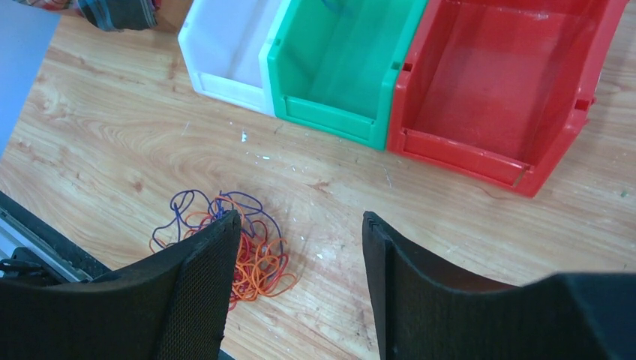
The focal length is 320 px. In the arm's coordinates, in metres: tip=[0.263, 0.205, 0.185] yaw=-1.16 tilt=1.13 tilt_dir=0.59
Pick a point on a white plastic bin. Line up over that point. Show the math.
White plastic bin: at (230, 28)
Where the gripper would land: (374, 237)
Offset right in the picture ≈ -0.156 m
Offset up in the picture ≈ 0.249 m
Picture right, in the arm's axes = (cos(yaw), sin(yaw)) = (cos(-1.16), sin(-1.16)) = (0.399, -0.917)
Picture up, in the arm's axes = (-sin(yaw), cos(yaw)) = (0.917, 0.399)
Move = offset right * picture right + offset up * picture up = -0.156 * (0.399, -0.917) + 0.249 * (0.917, 0.399) = (0.166, 0.242) m
Target = tip + move = (0.263, 0.205) + (0.166, 0.242) = (0.429, 0.447) m
Distance to move = sqrt(0.166^2 + 0.242^2) = 0.293 m
Lined up before the move (within 0.02 m)? 0.293 >= 0.02, so no
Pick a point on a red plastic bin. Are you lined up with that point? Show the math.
Red plastic bin: at (497, 80)
Where the gripper would land: (374, 237)
Offset right in the picture ≈ 0.120 m
Offset up in the picture ≈ 0.138 m
Picture right, in the arm's axes = (cos(yaw), sin(yaw)) = (cos(-1.16), sin(-1.16)) = (0.399, -0.917)
Picture up, in the arm's axes = (-sin(yaw), cos(yaw)) = (0.917, 0.399)
Move = offset right * picture right + offset up * picture up = 0.120 * (0.399, -0.917) + 0.138 * (0.917, 0.399) = (0.174, -0.055) m
Target = tip + move = (0.263, 0.205) + (0.174, -0.055) = (0.437, 0.150) m
Distance to move = sqrt(0.174^2 + (-0.055)^2) = 0.182 m
Lined up (within 0.02 m)? 0.182 >= 0.02, so no
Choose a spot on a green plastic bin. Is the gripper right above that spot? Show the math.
Green plastic bin: at (338, 50)
Where the gripper would land: (374, 237)
Offset right in the picture ≈ -0.030 m
Offset up in the picture ≈ 0.203 m
Picture right, in the arm's axes = (cos(yaw), sin(yaw)) = (cos(-1.16), sin(-1.16)) = (0.399, -0.917)
Picture up, in the arm's axes = (-sin(yaw), cos(yaw)) = (0.917, 0.399)
Move = offset right * picture right + offset up * picture up = -0.030 * (0.399, -0.917) + 0.203 * (0.917, 0.399) = (0.174, 0.109) m
Target = tip + move = (0.263, 0.205) + (0.174, 0.109) = (0.437, 0.314) m
Distance to move = sqrt(0.174^2 + 0.109^2) = 0.205 m
Lined up (within 0.02 m)? 0.205 >= 0.02, so no
